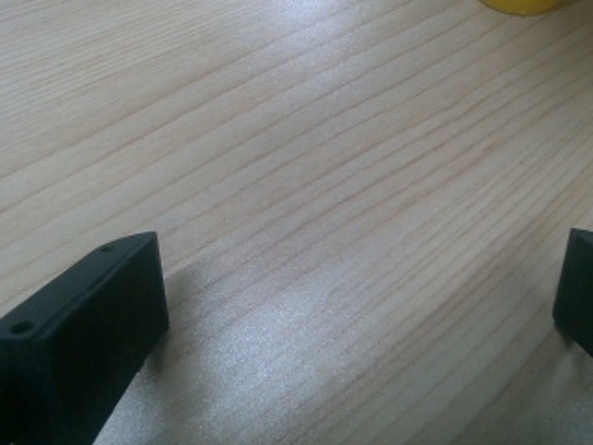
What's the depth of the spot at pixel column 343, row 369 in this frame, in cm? 9.2 cm
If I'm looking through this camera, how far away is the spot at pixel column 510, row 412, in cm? 8.6 cm
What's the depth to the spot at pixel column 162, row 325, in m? 0.094 m
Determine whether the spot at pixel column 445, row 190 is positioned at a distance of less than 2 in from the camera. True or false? false
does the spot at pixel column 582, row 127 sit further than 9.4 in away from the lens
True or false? false
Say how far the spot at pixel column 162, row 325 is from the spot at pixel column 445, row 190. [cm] 8.1 cm
